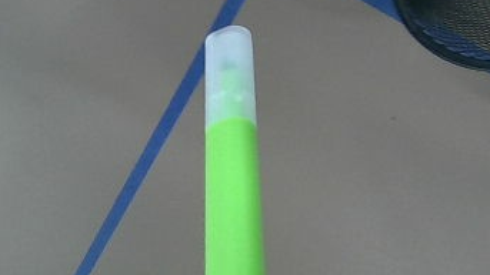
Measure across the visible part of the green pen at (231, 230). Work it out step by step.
Physical size ≈ 1.5 cm
Opposite edges: (206, 231), (262, 229)
Size in the image = sqrt((262 - 206)^2 + (231 - 229)^2) = 56 px
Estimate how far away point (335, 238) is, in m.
0.44
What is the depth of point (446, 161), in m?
0.40
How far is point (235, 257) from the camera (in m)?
0.17
